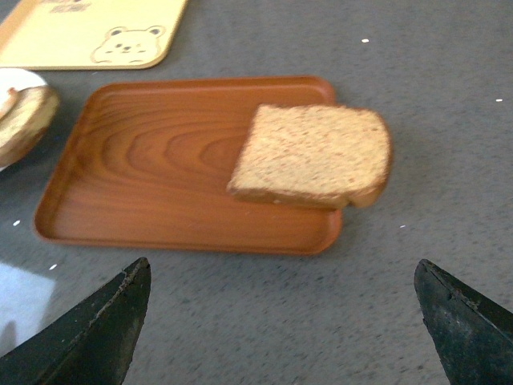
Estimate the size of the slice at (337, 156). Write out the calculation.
Physical size ≈ 14.3 cm
Endpoints: (243, 148), (390, 162)
Size in the image = √((390 − 243)² + (162 − 148)²) = 148 px
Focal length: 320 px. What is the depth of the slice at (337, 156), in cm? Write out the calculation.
Depth = focal length × physical size / size in the image = 320 × 14.3 / 148 = 30.9 cm
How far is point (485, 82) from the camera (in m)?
0.363
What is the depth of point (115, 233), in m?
0.314
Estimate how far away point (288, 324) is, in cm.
25.9
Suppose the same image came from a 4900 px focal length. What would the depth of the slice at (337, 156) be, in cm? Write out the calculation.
Depth = focal length × physical size / size in the image = 4900 × 14.3 / 148 = 473.4 cm
